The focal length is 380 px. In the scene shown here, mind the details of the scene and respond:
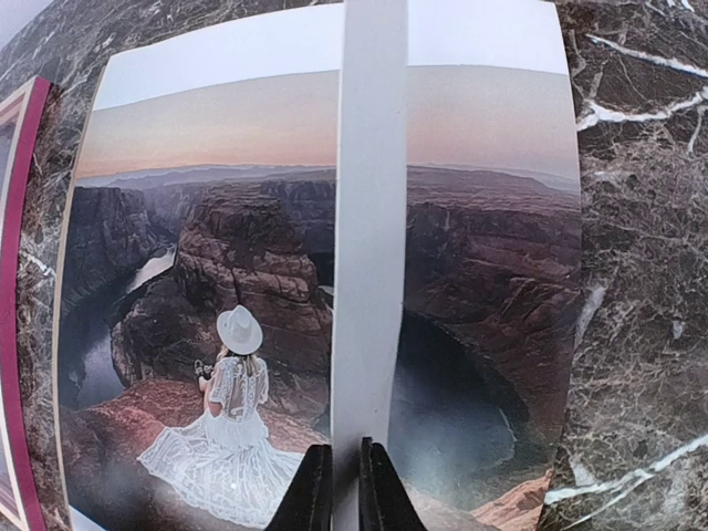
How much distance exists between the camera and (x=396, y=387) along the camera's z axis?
0.148m

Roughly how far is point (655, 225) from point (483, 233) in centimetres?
8.2

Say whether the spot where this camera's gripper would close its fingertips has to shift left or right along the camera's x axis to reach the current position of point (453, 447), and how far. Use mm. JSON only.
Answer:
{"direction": "right", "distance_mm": 44}

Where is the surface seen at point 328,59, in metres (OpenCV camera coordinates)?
(-0.008, -0.105, 0.174)

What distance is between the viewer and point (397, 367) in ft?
0.488

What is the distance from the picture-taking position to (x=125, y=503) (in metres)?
0.182

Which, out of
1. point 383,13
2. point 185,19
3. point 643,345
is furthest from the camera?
point 185,19

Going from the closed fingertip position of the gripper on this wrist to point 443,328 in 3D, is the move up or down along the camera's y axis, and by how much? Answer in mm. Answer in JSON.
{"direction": "up", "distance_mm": 27}

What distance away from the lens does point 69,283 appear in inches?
8.21

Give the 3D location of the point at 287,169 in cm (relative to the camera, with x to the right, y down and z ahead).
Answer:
(-2.7, -4.5, 17.2)

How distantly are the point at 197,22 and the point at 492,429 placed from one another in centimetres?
29.2

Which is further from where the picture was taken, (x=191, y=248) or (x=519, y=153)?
(x=191, y=248)

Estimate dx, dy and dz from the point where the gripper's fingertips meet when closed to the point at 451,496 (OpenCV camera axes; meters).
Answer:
(0.045, 0.045, 0.043)

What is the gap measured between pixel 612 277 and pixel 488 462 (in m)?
0.092

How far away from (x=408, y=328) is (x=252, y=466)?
0.330 feet

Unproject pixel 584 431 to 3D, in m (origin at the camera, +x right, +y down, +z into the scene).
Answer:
(0.101, 0.069, 0.127)

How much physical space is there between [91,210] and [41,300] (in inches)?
3.73

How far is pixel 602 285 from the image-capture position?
5.18 inches

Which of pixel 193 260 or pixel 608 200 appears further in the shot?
pixel 193 260

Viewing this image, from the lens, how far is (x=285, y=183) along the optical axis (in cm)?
17.1

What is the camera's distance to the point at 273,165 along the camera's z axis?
0.572 feet

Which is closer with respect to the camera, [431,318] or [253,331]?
[431,318]

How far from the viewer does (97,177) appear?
0.210m

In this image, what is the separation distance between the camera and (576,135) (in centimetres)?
14.0

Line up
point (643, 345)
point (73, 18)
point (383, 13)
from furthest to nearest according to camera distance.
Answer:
point (73, 18) > point (383, 13) > point (643, 345)

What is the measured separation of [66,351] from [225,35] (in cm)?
22.9

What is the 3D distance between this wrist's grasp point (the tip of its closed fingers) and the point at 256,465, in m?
0.091
